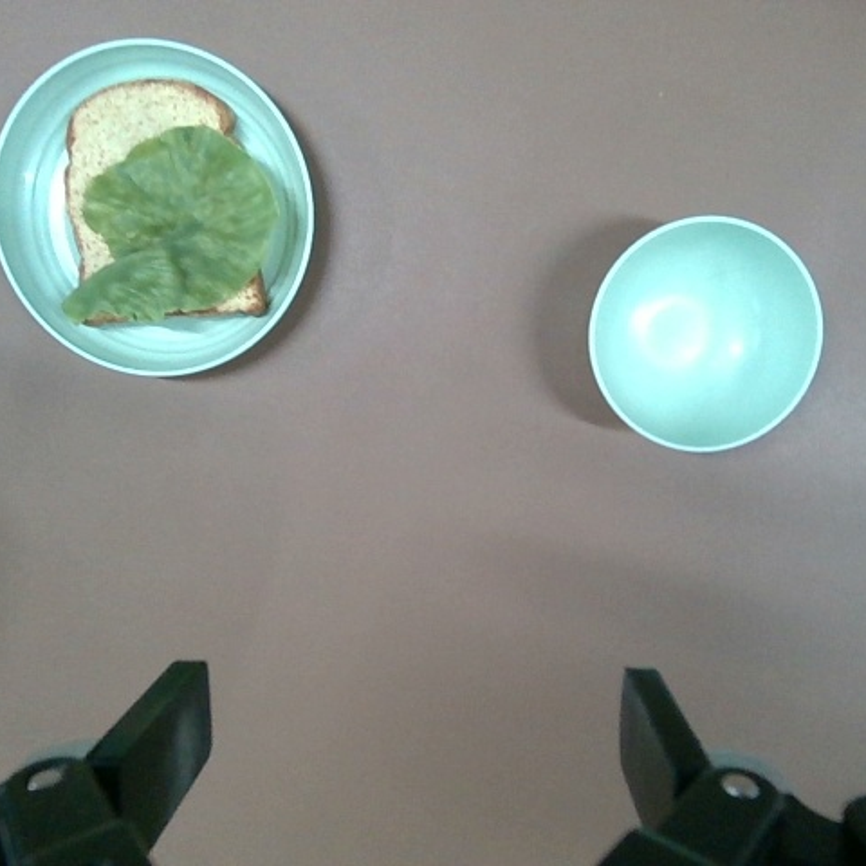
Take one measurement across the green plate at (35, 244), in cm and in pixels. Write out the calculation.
True size ≈ 19.8 cm
Edges: (151, 40), (151, 374)
Size in the image = 374 - 40 = 334 px
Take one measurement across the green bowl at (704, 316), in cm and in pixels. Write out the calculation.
True size ≈ 13.6 cm
Edges: (705, 217), (705, 451)
Size in the image = 451 - 217 = 234 px
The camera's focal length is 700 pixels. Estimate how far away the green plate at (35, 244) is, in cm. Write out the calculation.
Depth = focal length · true size / size in the image = 700 · 19.8 / 334 = 41.5 cm
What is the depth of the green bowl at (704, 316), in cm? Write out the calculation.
Depth = focal length · true size / size in the image = 700 · 13.6 / 234 = 40.7 cm
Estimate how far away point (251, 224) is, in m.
0.416
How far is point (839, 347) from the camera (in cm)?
45.6
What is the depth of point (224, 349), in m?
0.442
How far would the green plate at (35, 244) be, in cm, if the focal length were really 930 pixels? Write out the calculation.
Depth = focal length · true size / size in the image = 930 · 19.8 / 334 = 55.1 cm
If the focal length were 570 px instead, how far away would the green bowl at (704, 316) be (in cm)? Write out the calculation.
Depth = focal length · true size / size in the image = 570 · 13.6 / 234 = 33.1 cm
